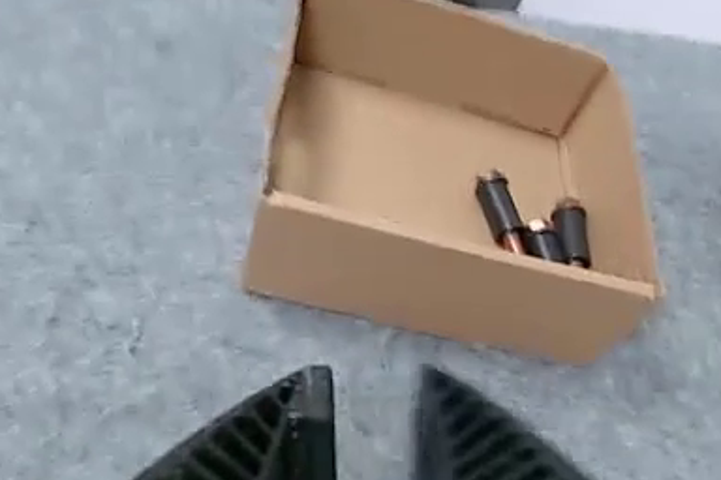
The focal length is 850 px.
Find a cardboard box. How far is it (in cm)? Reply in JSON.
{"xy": [415, 92], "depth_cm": 52.5}
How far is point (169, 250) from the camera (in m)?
0.404
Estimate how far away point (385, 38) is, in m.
0.496
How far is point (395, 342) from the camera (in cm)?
39.8
